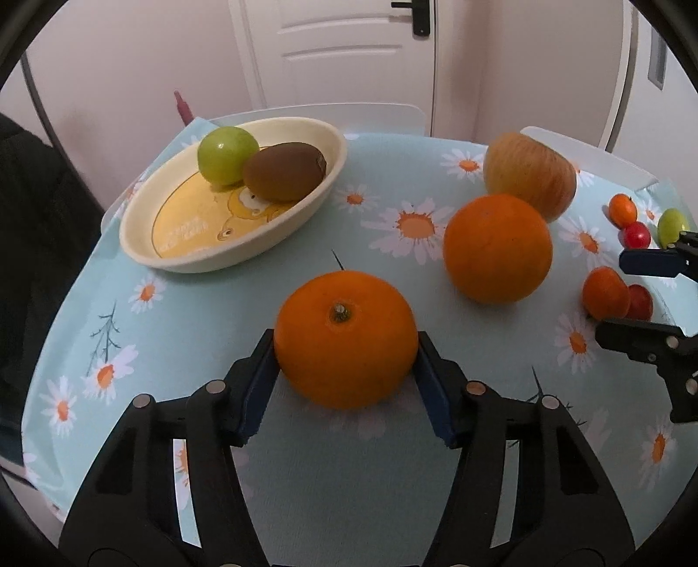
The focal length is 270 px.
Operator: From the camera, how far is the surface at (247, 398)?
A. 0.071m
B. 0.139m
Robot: A.
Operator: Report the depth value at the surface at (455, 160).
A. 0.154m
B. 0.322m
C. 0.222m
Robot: C.
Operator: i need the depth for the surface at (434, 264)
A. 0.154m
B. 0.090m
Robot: A.
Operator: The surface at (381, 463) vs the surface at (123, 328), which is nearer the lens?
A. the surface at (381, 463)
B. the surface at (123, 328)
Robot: A.
